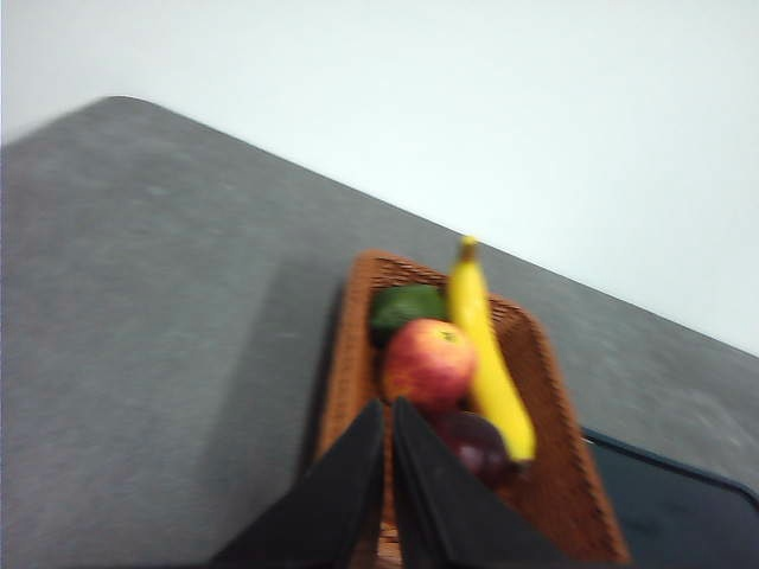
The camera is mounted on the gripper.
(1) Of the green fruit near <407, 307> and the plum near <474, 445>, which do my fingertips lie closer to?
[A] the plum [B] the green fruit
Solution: [A] the plum
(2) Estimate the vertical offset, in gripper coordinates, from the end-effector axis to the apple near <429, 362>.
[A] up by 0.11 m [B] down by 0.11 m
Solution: [B] down by 0.11 m
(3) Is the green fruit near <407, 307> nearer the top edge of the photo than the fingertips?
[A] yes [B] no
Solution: [A] yes
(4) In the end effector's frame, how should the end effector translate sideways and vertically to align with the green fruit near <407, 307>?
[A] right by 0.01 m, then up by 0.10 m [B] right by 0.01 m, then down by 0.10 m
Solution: [B] right by 0.01 m, then down by 0.10 m
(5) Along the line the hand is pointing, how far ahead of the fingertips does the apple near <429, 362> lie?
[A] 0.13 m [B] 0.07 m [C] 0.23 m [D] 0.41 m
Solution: [C] 0.23 m
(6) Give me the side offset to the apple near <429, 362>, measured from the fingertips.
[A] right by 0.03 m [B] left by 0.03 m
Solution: [A] right by 0.03 m
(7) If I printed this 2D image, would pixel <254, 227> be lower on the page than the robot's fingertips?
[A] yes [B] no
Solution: [B] no
